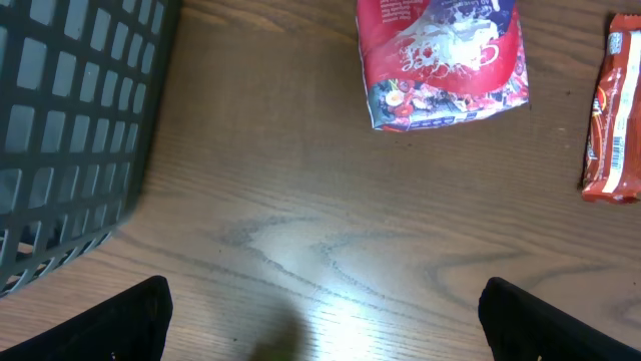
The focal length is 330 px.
> Lateral offset direction of the orange-red packet at (x=613, y=161) relative to the TCP: left or right?
right
> how far left or right do the fingers have to go to be in line with the pink-red snack bag at (x=444, y=54)
Answer in metres.
0.098 right
> depth from camera for the orange-red packet at (x=613, y=161)
Answer in metres. Leave out the unit.
0.303
